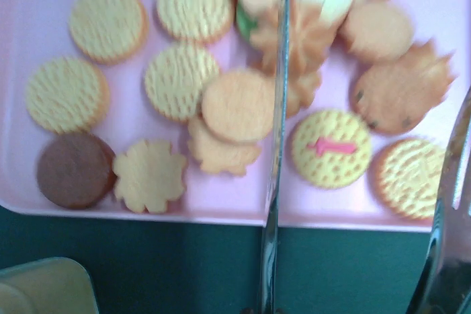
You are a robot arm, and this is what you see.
Query: Which way should the cookie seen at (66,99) slide to get closer to the centre of the photo, left or right?
Result: Right.
Query: Which side edge of the image, left or right, would the cookie reach if pushed sideways along the longest route out?
Result: Right.
